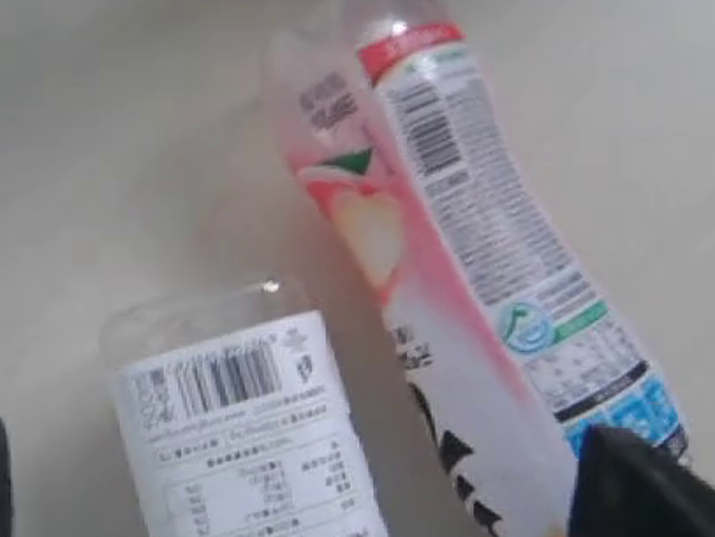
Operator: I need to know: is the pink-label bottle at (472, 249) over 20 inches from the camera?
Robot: no
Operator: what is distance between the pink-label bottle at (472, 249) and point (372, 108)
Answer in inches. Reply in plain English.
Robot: The pink-label bottle at (472, 249) and point (372, 108) are 1.8 inches apart.
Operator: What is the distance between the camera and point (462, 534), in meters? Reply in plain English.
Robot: The estimated depth of point (462, 534) from the camera is 0.281 meters.
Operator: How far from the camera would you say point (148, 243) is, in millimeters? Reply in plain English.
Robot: The z-distance from the camera to point (148, 243) is 283 millimeters.
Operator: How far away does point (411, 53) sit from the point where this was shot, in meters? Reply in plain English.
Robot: In this image, the depth of point (411, 53) is roughly 0.234 meters.
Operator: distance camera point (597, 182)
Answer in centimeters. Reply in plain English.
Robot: Measured from the camera, point (597, 182) is 30.2 centimeters away.
